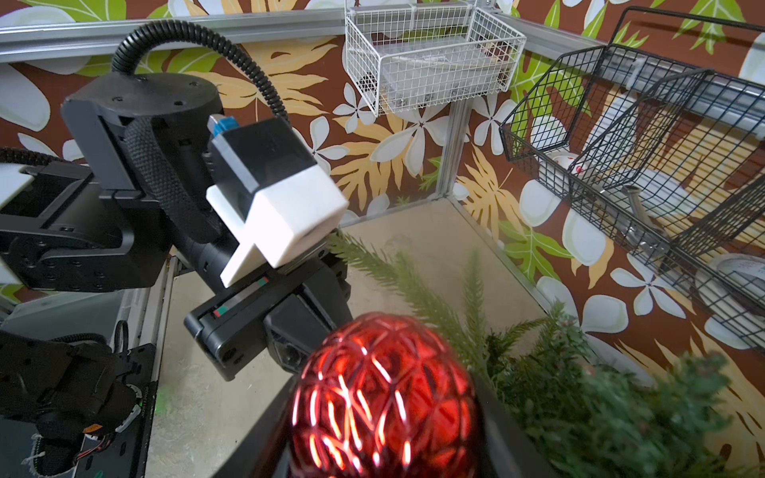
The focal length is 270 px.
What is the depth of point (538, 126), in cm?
49.3
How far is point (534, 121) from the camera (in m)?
0.50
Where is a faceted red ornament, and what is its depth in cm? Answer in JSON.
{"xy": [383, 404], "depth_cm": 6.3}
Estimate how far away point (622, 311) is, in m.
0.44
